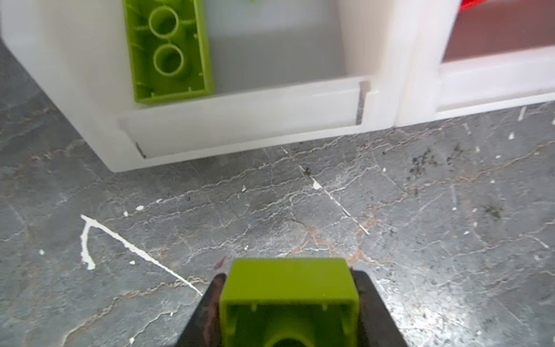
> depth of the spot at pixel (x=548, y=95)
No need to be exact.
133 millimetres
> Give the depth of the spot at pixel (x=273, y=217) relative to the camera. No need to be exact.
174 millimetres
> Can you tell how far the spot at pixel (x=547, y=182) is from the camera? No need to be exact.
173 millimetres
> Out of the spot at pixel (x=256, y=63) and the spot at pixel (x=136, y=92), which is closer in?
The spot at pixel (x=136, y=92)
